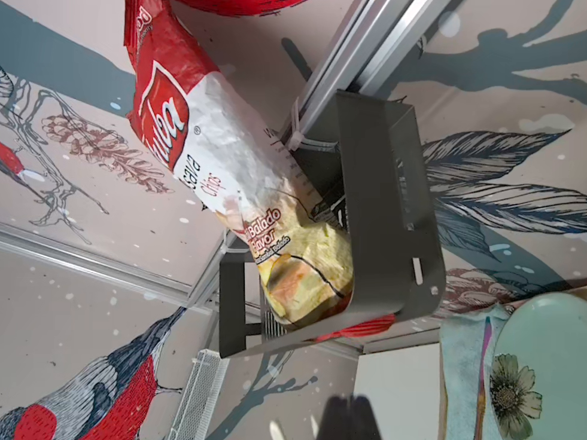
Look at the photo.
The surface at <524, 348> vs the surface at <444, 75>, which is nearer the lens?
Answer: The surface at <444, 75>
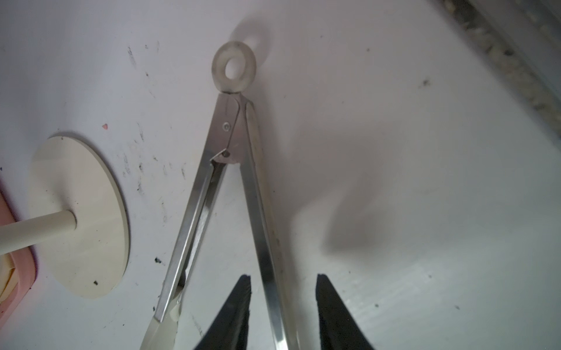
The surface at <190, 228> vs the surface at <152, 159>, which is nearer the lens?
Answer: The surface at <190, 228>
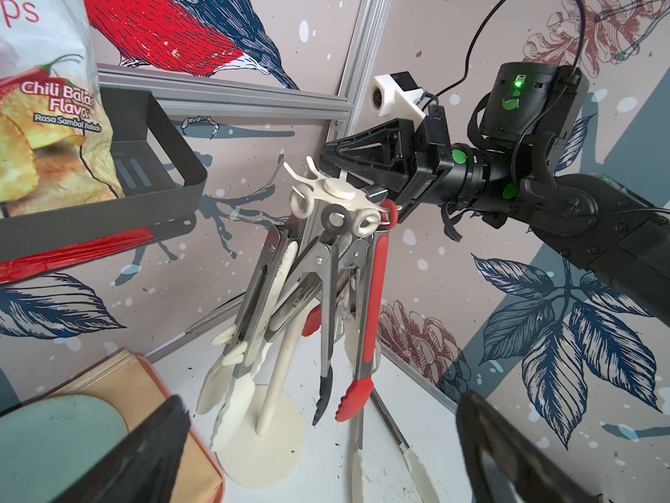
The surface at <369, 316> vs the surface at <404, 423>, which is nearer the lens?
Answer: The surface at <369, 316>
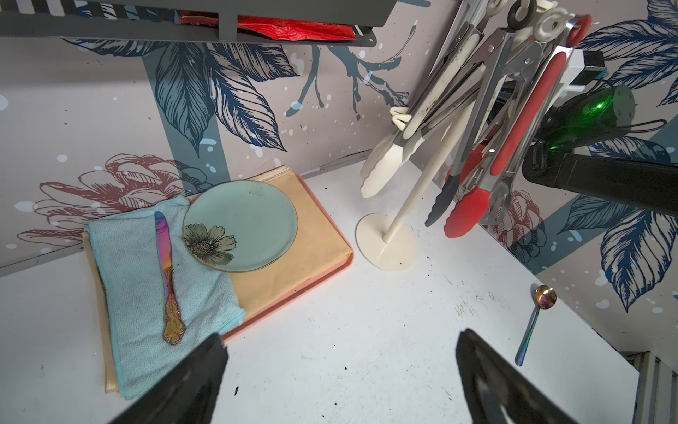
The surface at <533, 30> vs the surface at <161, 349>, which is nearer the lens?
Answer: The surface at <533, 30>
